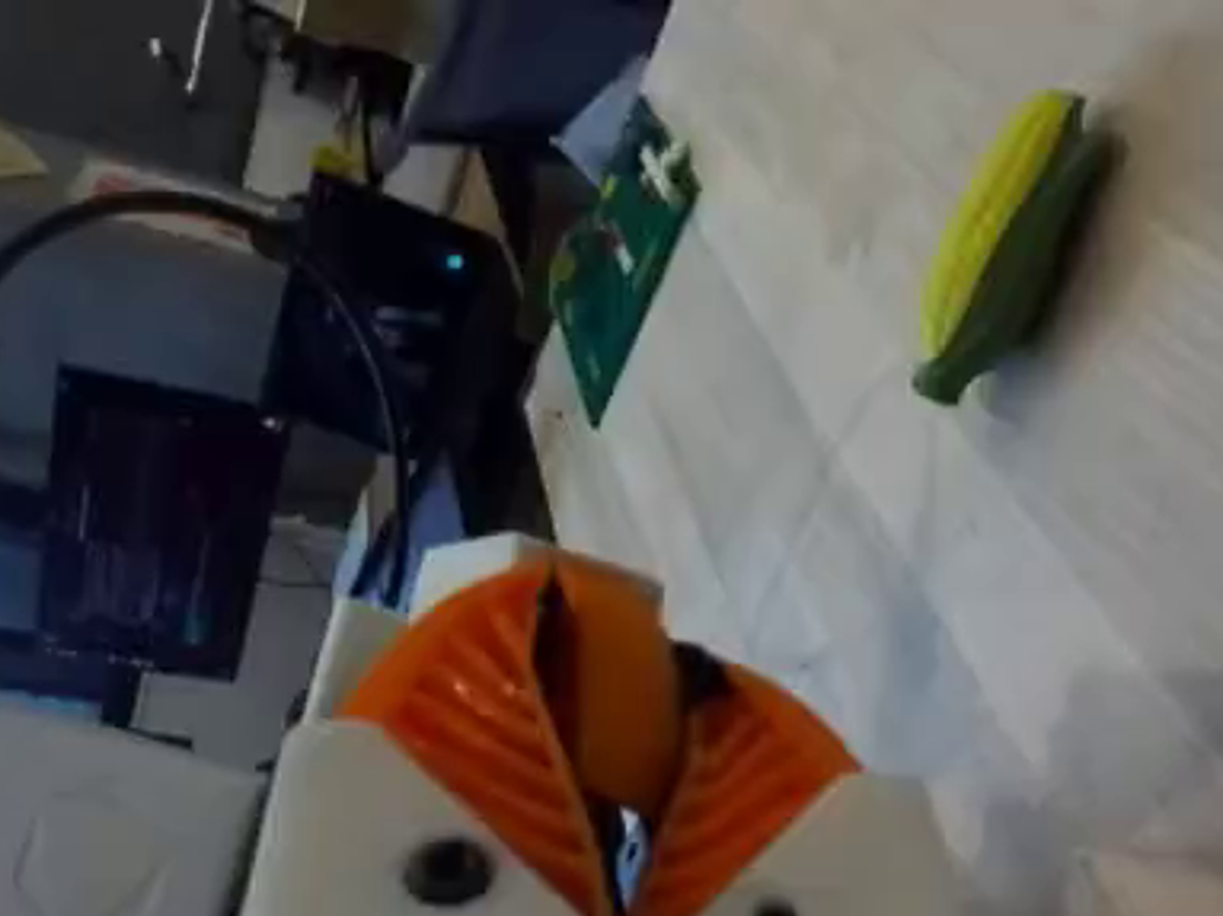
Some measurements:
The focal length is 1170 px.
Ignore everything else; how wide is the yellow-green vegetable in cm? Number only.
3.7
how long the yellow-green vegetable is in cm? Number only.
9.1
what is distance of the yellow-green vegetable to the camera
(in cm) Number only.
32.7
